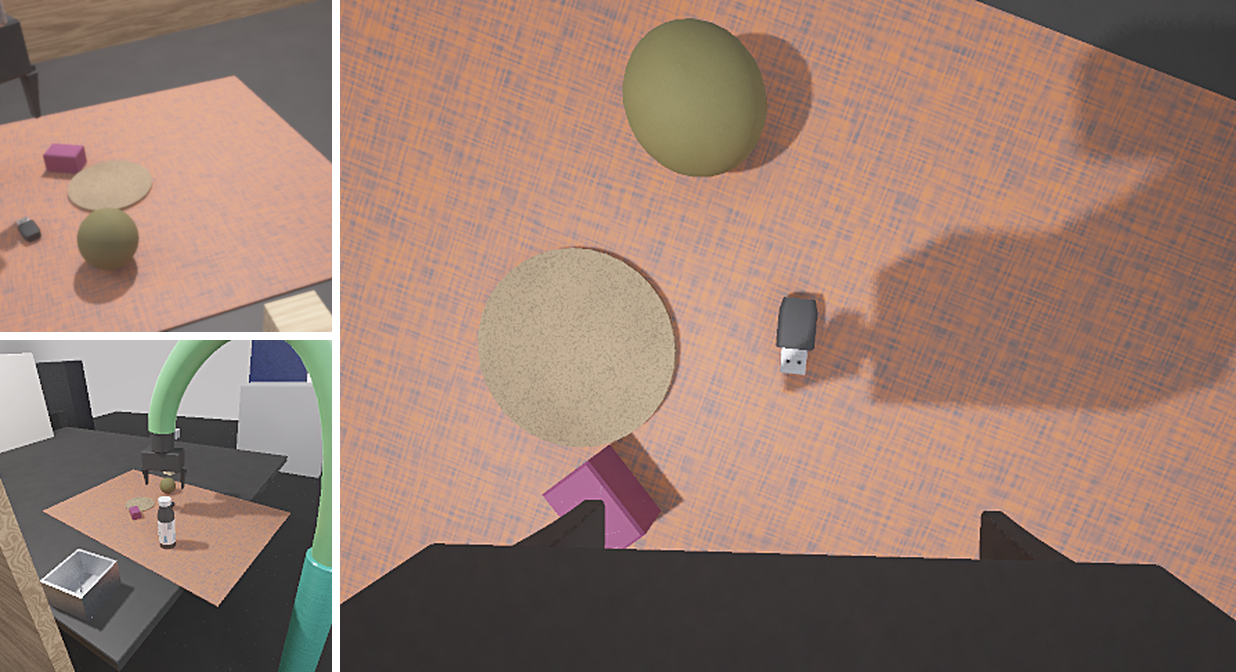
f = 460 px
> Estimate depth: point 687,308. Report lengths in centimeters. Return JSON.
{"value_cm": 22.2}
> distance the block @ 617,491 and the coaster @ 577,347
Report lengths in centimeters. Return JSON.
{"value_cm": 7.1}
> What's nearer the camera in this picture, the ball @ 694,97 or the coaster @ 577,347? Return JSON.
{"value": "ball"}
> From the camera, how far is the USB stick @ 795,334, in centimeters? Return JSON.
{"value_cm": 21.0}
> what depth is the block @ 617,491 at
Report lengths in centimeters. Return JSON.
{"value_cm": 20.8}
> How far from point 1017,403 is point 687,308, in centimeters? Return JSON.
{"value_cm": 16.5}
> Compute the depth of point 1017,403 in camera coordinates. Report lengths in centimeters. Return JSON.
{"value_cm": 22.0}
